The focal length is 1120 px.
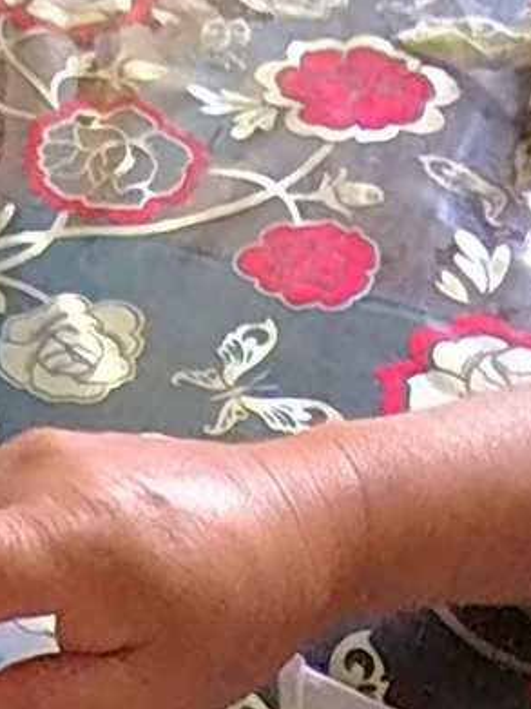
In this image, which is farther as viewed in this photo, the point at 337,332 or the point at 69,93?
the point at 69,93

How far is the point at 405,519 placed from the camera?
26.4 cm

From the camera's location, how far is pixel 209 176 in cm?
45.3

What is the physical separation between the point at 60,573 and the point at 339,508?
0.07m

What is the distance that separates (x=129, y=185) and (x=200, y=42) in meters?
0.10

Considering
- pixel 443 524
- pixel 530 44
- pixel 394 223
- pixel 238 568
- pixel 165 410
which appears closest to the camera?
pixel 238 568

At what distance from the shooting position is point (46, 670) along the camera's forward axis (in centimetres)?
22.8

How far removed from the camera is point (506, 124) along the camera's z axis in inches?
18.83

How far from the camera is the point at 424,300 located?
1.349 ft

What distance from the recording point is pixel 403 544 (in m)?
0.26

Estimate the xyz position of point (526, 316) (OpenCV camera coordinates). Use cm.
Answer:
(9.2, -1.3, 40.9)

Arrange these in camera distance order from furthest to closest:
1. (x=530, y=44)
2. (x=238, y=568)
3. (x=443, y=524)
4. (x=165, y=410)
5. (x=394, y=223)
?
(x=530, y=44)
(x=394, y=223)
(x=165, y=410)
(x=443, y=524)
(x=238, y=568)

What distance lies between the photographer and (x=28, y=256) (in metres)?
0.41

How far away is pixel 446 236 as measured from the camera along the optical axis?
17.17 inches

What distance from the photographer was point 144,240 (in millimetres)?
421

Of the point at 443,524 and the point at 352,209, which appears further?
the point at 352,209

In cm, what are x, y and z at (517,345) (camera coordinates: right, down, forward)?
(8.7, -0.3, 39.7)

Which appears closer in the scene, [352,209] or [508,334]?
[508,334]

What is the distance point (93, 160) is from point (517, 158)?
0.17 metres

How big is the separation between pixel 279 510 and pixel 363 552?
0.02 metres

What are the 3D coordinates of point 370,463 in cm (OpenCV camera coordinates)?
(2.5, 2.6, 26.8)

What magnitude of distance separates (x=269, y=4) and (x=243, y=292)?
185 mm

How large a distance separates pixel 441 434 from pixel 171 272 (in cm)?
16.1
